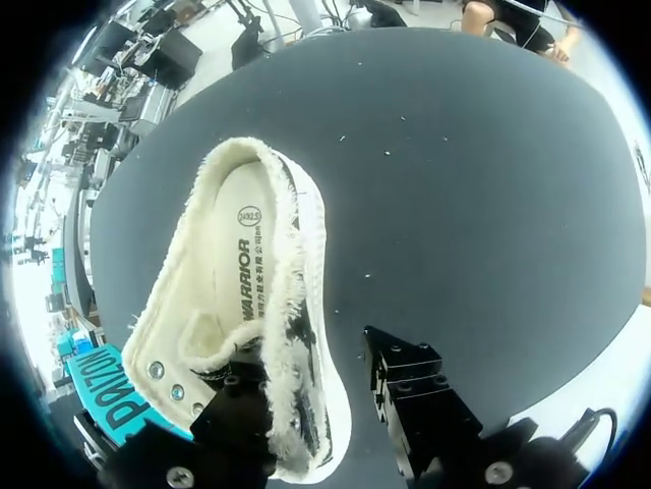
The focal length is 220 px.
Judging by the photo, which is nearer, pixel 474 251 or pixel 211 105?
pixel 474 251

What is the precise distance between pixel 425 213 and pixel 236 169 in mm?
112

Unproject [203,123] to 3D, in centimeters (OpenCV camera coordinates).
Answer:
(-13.1, -12.8, 15.3)

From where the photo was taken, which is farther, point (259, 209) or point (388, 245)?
point (388, 245)

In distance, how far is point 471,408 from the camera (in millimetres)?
119

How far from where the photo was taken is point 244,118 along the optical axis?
143mm

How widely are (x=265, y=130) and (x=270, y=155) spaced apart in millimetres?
76

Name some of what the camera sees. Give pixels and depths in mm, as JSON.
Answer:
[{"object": "printed insole", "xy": [237, 281], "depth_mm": 117}]

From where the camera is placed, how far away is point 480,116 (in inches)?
4.26

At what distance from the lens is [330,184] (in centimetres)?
13.2

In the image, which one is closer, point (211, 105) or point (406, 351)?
point (406, 351)

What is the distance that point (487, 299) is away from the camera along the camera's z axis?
116 millimetres

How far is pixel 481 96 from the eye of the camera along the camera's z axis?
10.5cm

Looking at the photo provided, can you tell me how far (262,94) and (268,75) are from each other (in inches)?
0.97

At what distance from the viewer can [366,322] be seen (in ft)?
0.43

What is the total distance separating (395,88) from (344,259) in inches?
5.19

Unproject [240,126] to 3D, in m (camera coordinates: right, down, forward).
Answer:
(-0.081, -0.106, 0.144)

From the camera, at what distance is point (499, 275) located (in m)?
0.11
